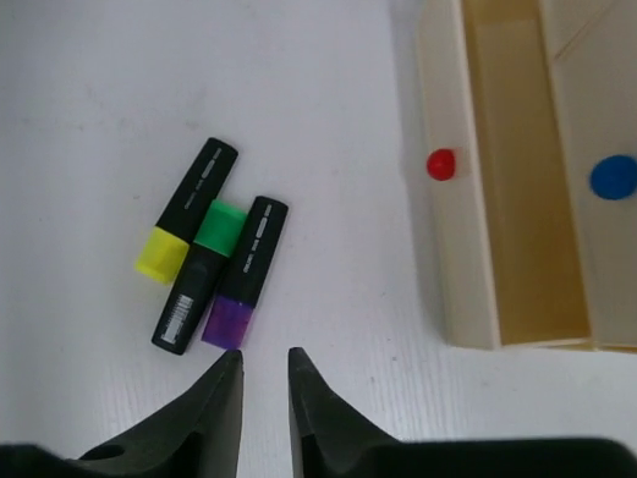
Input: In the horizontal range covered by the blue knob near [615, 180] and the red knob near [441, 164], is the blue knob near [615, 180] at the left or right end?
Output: Right.
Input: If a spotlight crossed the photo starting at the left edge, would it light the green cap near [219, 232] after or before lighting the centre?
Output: Before.
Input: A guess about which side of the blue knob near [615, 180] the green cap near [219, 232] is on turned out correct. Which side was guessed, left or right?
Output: Left.
